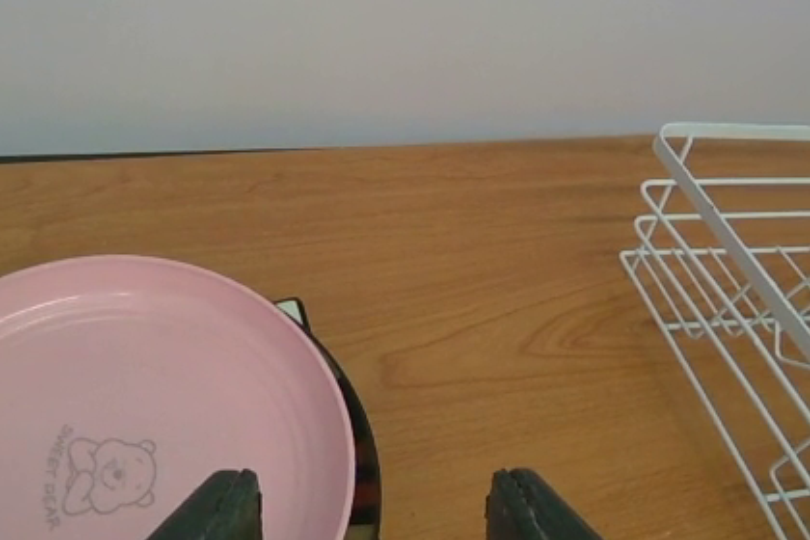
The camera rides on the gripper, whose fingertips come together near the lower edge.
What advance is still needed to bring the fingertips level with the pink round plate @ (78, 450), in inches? About 7.1in.
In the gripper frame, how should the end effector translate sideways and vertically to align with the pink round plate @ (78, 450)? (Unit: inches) 4.9in left; 5.7in down.
